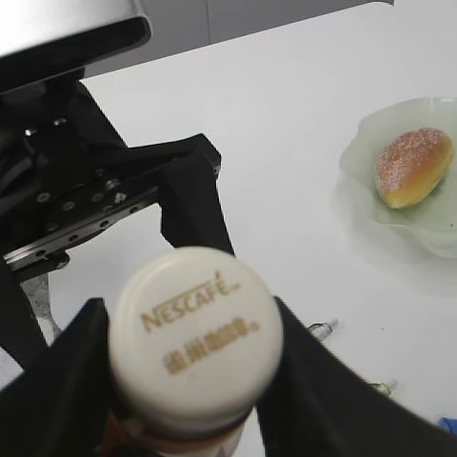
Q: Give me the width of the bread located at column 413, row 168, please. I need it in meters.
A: Looks like 0.070 m.
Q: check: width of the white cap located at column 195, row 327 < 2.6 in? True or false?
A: True.
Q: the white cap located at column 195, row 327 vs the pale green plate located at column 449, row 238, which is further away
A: I'd go with the pale green plate.
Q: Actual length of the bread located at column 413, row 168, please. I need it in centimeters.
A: That's around 10.6 cm.
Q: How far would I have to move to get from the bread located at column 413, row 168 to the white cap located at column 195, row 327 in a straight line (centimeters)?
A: Approximately 51.7 cm.
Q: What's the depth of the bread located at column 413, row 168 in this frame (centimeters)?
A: I'd estimate 53.0 cm.
